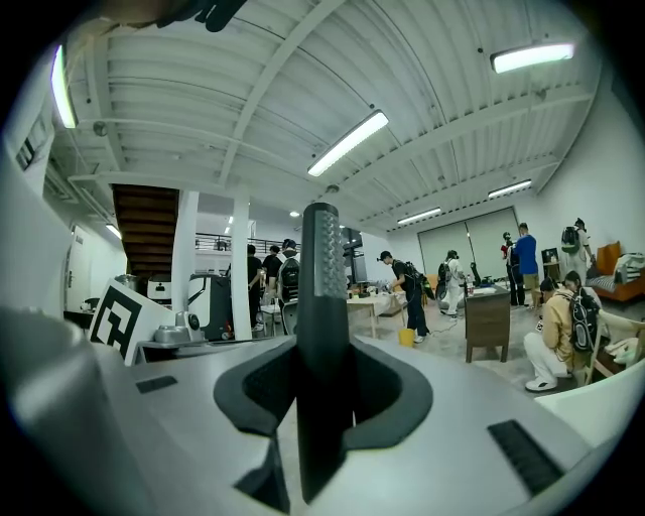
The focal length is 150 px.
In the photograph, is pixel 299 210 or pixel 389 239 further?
pixel 389 239

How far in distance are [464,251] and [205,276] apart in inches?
254.25

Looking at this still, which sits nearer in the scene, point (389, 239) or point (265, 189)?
point (265, 189)

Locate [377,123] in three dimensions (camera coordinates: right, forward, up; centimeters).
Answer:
(53.6, 120.2, 139.0)

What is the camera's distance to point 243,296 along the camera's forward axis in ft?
6.629

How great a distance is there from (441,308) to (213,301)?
17.321ft

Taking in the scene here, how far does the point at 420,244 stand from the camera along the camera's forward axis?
464.5 centimetres

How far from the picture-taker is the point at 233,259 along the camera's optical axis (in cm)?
202.7

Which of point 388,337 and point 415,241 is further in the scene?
point 415,241

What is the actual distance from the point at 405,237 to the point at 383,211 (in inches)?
60.11

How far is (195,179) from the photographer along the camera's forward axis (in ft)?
5.878

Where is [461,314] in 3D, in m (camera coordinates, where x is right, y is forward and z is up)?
(3.053, 2.625, -1.246)

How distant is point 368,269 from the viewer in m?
4.757

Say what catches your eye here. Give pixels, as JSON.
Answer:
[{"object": "wand", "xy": [320, 301]}]

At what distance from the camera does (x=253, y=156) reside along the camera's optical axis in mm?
1833

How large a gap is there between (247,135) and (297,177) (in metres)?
1.112

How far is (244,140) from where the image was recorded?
1.529m

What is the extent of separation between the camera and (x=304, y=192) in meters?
2.939
